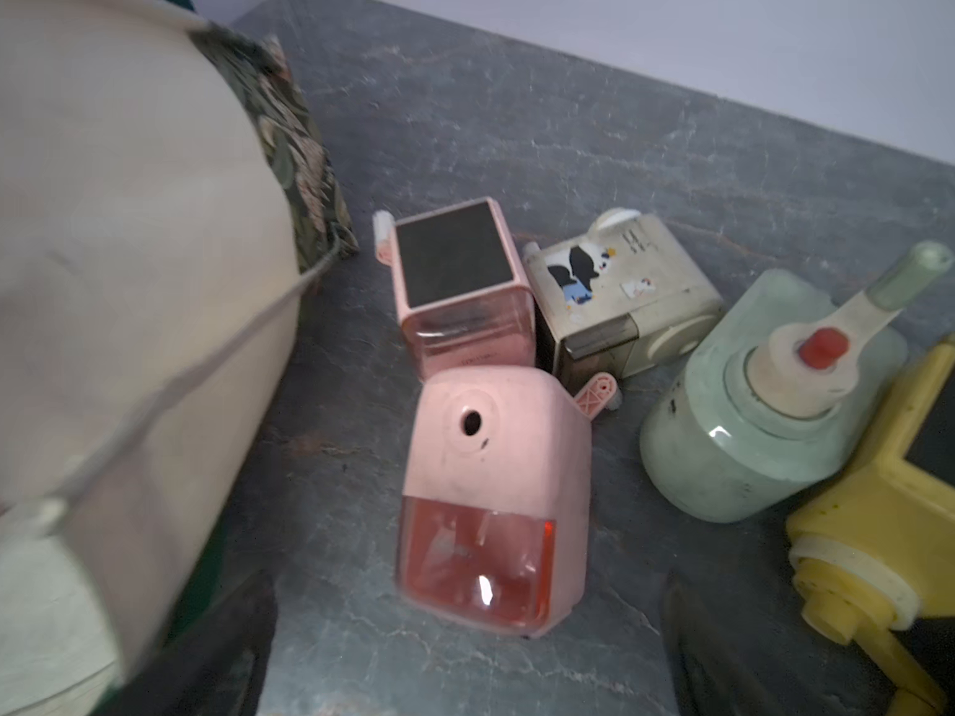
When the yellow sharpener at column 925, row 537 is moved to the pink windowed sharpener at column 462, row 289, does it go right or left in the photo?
left

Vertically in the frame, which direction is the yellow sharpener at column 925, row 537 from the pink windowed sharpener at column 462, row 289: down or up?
down

